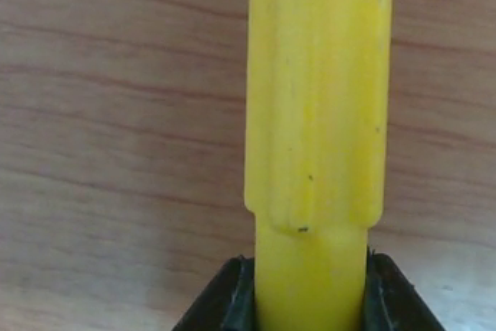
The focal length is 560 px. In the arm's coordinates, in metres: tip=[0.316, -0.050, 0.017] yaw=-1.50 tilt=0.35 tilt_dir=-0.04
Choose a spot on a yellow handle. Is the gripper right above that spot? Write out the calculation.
Yellow handle: at (321, 12)
Going straight down, the gripper lands at: (306, 291)
Offset right in the image: about 0.001 m
Offset up in the image: about 0.046 m
Image right, in the arm's axes = (cos(yaw), sin(yaw)) = (cos(-1.50), sin(-1.50)) = (0.071, -0.997)
Image up, in the arm's axes = (-sin(yaw), cos(yaw)) = (0.997, 0.071)
Move = offset right * image right + offset up * image up = 0.001 * (0.071, -0.997) + 0.046 * (0.997, 0.071) = (0.046, 0.002) m
Goal = tip + move = (0.316, -0.050) + (0.046, 0.002) = (0.362, -0.048) m
Length of the move = sqrt(0.046^2 + 0.002^2) = 0.046 m
Lined up (within 0.02 m)? 0.046 >= 0.02, so no
